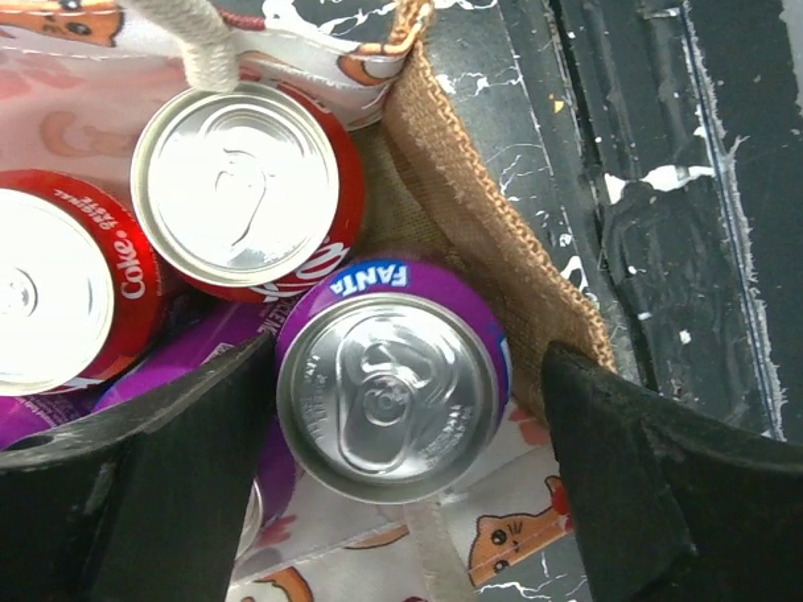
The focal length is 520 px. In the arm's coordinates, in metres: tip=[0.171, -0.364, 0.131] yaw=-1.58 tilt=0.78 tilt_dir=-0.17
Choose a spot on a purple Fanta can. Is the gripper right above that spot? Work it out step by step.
Purple Fanta can: pixel (392, 398)
Spot straight below the gripper: (406, 354)
Error right in the picture ≈ -0.007 m
Error up in the picture ≈ -0.004 m
Picture right, in the arm's axes = (cos(yaw), sin(yaw)) = (cos(-1.58), sin(-1.58)) = (-0.009, -1.000)
Picture up, in the arm's axes = (-sin(yaw), cos(yaw)) = (1.000, -0.009)
Move = error right · picture right + error up · picture up = -0.007 · (-0.009, -1.000) + (-0.004) · (1.000, -0.009) = (-0.004, 0.007) m
Target = tip + move = (0.171, -0.364) + (-0.004, 0.007) = (0.167, -0.357) m
Length of the move = √((-0.004)² + 0.007²) = 0.008 m
Lined up (within 0.02 m)? 0.008 < 0.02, so yes
